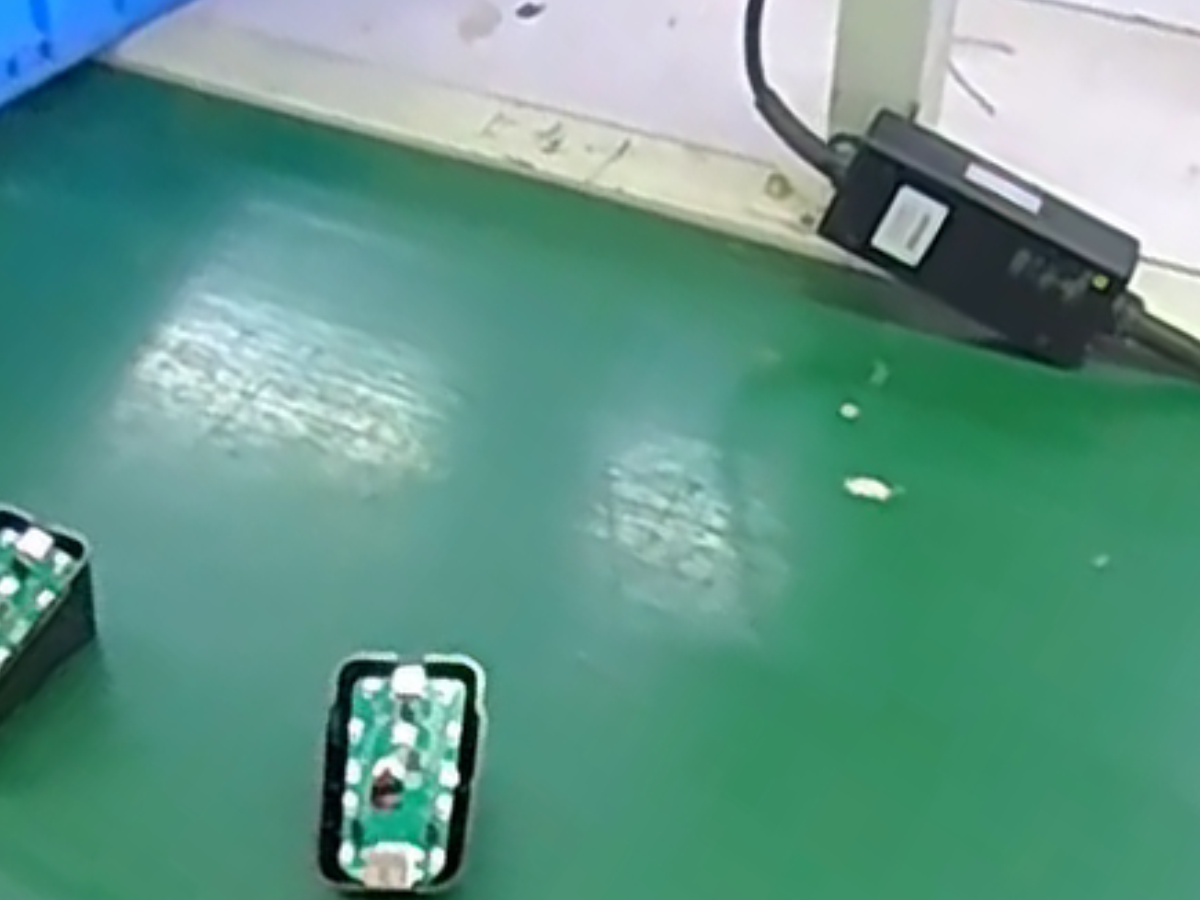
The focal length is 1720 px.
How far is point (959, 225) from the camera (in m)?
0.655
